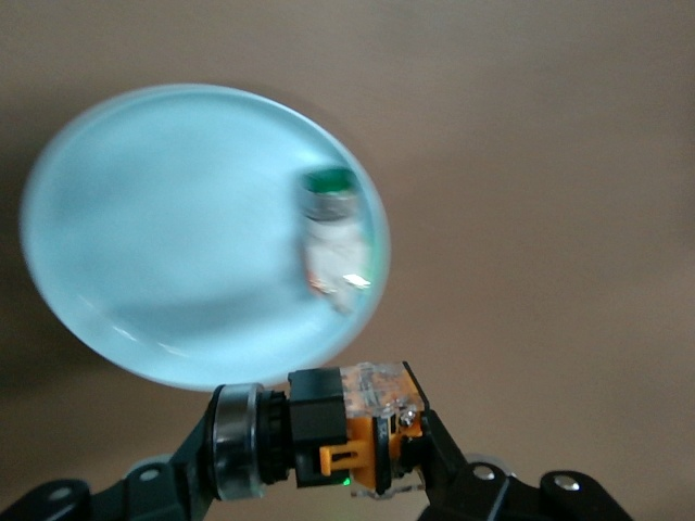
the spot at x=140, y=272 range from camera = 23.6 cm
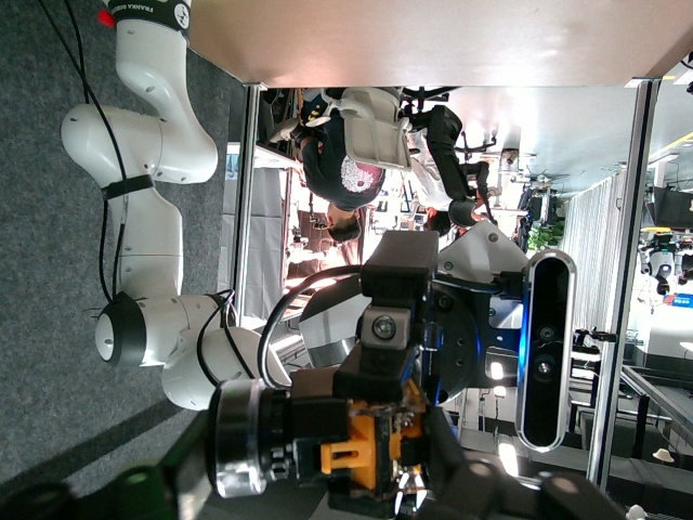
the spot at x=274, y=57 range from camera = 118.8 cm
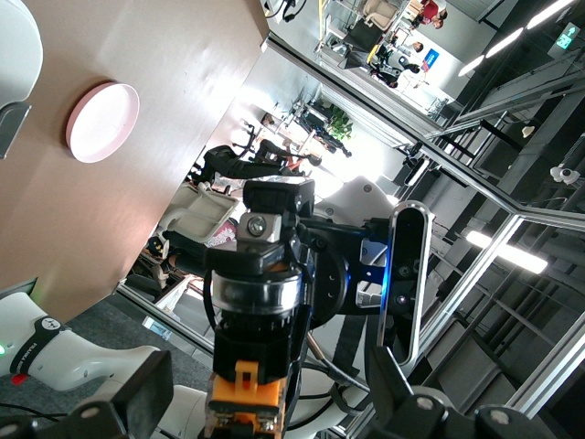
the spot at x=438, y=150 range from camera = 136.2 cm
